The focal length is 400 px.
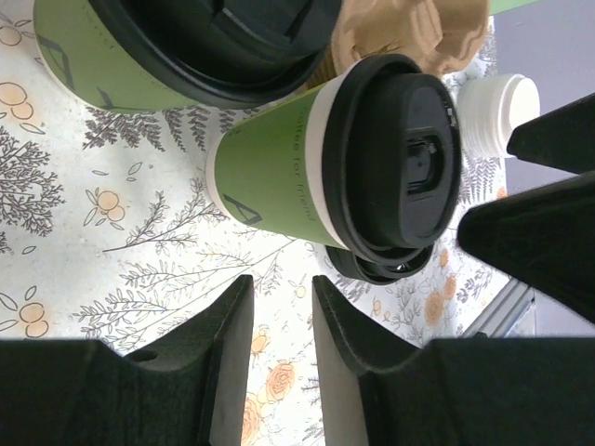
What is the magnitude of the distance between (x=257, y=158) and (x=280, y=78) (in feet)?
0.19

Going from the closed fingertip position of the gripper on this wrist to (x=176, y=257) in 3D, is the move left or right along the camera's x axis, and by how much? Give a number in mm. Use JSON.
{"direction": "left", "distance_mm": 64}

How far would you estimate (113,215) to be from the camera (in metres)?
0.20

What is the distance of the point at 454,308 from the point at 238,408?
16.66 inches

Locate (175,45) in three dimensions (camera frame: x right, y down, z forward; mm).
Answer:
(-32, -47, 105)

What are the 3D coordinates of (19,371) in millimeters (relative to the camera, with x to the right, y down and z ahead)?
(-22, 12, 31)

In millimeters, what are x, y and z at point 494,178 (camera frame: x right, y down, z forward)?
(261, -59, 533)

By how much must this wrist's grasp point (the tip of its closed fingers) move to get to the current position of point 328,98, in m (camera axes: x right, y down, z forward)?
(0.017, -0.067, 0.003)

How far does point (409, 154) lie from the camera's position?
15.8 cm

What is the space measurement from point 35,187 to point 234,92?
0.382ft

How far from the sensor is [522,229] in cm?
10.2

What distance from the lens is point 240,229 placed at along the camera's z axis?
0.25 metres

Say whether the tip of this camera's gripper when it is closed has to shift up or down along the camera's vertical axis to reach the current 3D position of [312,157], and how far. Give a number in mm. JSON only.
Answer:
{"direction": "up", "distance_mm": 45}

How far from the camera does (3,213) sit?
0.549 feet

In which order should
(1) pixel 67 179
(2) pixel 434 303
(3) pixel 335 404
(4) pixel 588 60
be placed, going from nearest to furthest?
(3) pixel 335 404, (1) pixel 67 179, (2) pixel 434 303, (4) pixel 588 60

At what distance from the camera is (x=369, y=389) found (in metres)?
0.05

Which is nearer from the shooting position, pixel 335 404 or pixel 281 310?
pixel 335 404

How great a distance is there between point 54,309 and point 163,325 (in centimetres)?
5.6

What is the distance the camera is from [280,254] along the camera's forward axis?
279 millimetres

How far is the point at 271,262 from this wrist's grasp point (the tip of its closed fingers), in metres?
0.12

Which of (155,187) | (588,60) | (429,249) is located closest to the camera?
(155,187)

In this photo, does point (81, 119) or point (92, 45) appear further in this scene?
point (81, 119)

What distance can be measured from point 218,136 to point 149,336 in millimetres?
121

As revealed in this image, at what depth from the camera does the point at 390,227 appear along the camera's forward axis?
152 millimetres

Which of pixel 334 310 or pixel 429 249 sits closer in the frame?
pixel 334 310

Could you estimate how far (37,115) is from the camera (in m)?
0.17

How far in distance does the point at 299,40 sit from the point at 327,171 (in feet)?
0.16
